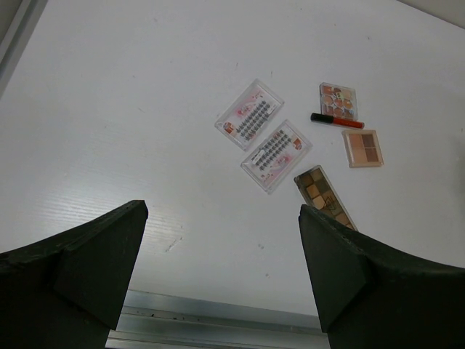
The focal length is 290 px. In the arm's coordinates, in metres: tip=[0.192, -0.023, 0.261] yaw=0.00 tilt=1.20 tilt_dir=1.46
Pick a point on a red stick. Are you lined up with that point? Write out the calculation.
Red stick: pixel (338, 121)
Spot straight below the gripper: (175, 243)
Error right in the image ≈ 0.268 m
Error up in the image ≈ 0.217 m
Image right, in the arm's axes = (cos(yaw), sin(yaw)) = (cos(0.00), sin(0.00)) = (1.000, 0.000)
Image up, in the arm's axes = (-sin(yaw), cos(yaw)) = (0.000, 1.000)
Move = error right · image right + error up · image up = 0.268 · (1.000, 0.000) + 0.217 · (0.000, 1.000) = (0.268, 0.217) m
Target = tip + move = (0.192, -0.023) + (0.268, 0.217) = (0.460, 0.194) m
Distance to move = √(0.268² + 0.217²) = 0.345 m
Lined up (within 0.02 m)? 0.345 ≥ 0.02, so no
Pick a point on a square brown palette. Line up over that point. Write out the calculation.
Square brown palette: pixel (362, 147)
Spot straight below the gripper: (175, 243)
Error right in the image ≈ 0.318 m
Error up in the image ≈ 0.175 m
Image right, in the arm's axes = (cos(yaw), sin(yaw)) = (cos(0.00), sin(0.00)) = (1.000, 0.000)
Image up, in the arm's axes = (-sin(yaw), cos(yaw)) = (0.000, 1.000)
Move = error right · image right + error up · image up = 0.318 · (1.000, 0.000) + 0.175 · (0.000, 1.000) = (0.318, 0.175) m
Target = tip + move = (0.192, -0.023) + (0.318, 0.175) = (0.510, 0.152) m
Distance to move = √(0.318² + 0.175²) = 0.363 m
Lined up before the move (within 0.02 m)? 0.363 ≥ 0.02, so no
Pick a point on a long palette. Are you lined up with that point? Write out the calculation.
Long palette: pixel (323, 196)
Spot straight below the gripper: (175, 243)
Error right in the image ≈ 0.229 m
Error up in the image ≈ 0.080 m
Image right, in the arm's axes = (cos(yaw), sin(yaw)) = (cos(0.00), sin(0.00)) = (1.000, 0.000)
Image up, in the arm's axes = (-sin(yaw), cos(yaw)) = (0.000, 1.000)
Move = error right · image right + error up · image up = 0.229 · (1.000, 0.000) + 0.080 · (0.000, 1.000) = (0.229, 0.080) m
Target = tip + move = (0.192, -0.023) + (0.229, 0.080) = (0.421, 0.057) m
Distance to move = √(0.229² + 0.080²) = 0.243 m
Lined up (within 0.02 m)? 0.243 ≥ 0.02, so no
